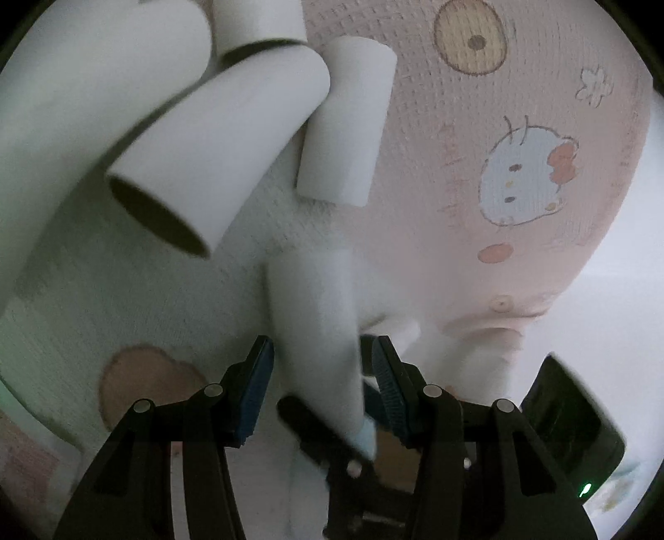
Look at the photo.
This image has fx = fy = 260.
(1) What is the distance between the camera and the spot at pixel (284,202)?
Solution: 131 mm
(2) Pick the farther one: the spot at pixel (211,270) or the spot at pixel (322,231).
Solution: The spot at pixel (322,231)
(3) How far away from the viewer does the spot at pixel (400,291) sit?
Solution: 315 mm
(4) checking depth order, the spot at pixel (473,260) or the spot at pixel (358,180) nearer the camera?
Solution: The spot at pixel (358,180)
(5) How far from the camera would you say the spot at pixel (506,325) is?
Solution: 491 mm
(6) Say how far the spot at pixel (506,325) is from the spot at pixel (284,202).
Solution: 597 mm
